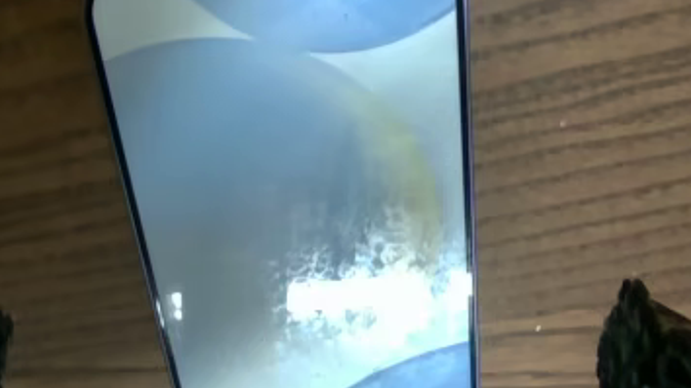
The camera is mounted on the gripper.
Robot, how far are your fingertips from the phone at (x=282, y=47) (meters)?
Something like 0.056 meters.

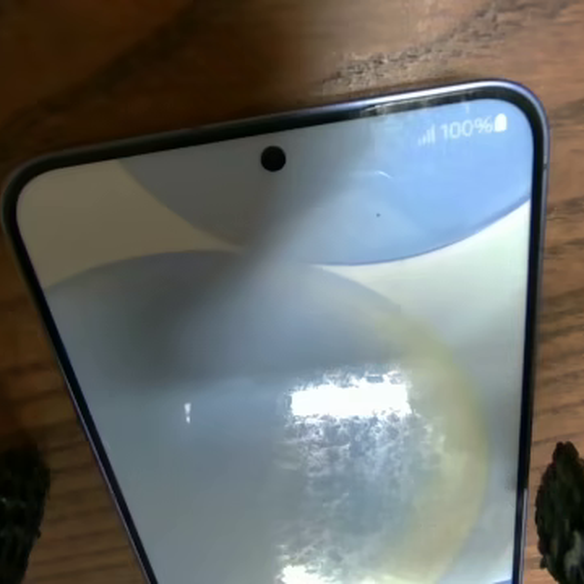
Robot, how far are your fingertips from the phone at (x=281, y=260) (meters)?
Something like 0.040 meters.

